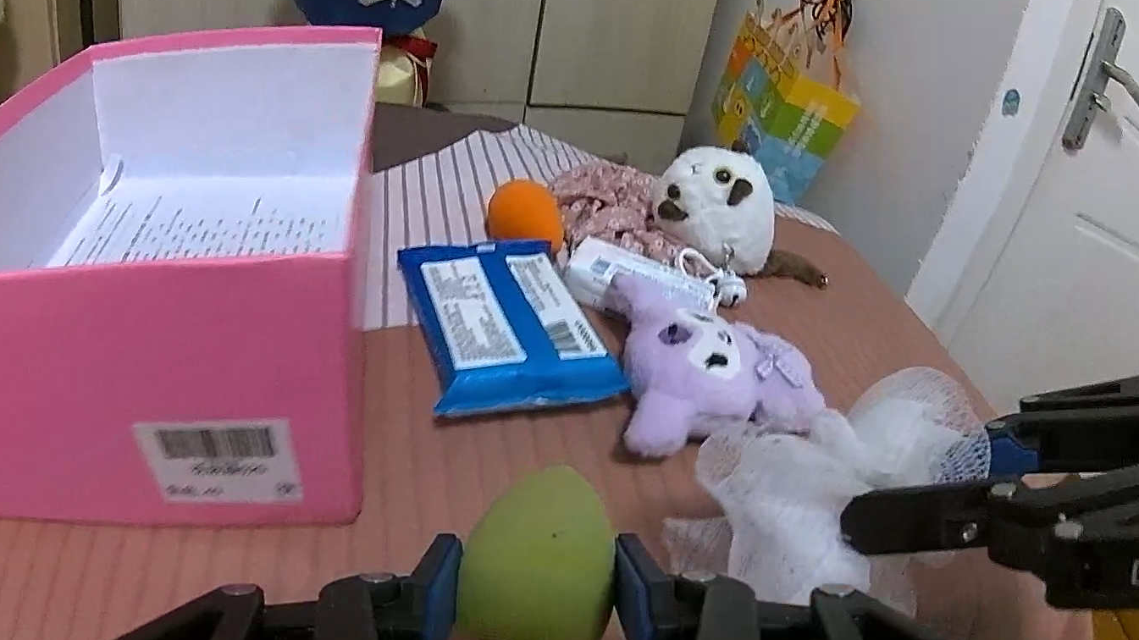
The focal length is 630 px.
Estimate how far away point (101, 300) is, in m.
0.128
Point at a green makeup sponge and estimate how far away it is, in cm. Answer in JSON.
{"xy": [535, 572], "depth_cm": 13.2}
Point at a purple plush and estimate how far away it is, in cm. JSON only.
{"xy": [700, 373], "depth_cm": 25.6}
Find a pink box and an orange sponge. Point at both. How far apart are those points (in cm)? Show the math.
Pink box: pixel (102, 312), depth ≈ 13.1 cm
Orange sponge: pixel (522, 209), depth ≈ 34.5 cm
Gap across the image ≈ 13.3 cm
Depth gap = 34.5 − 13.1 = 21.4 cm
Straight-line distance = √(gap across the image² + depth gap²) = √(13.3² + 21.4²) = 25.2 cm
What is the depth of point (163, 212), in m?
0.338
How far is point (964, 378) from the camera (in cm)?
36.8
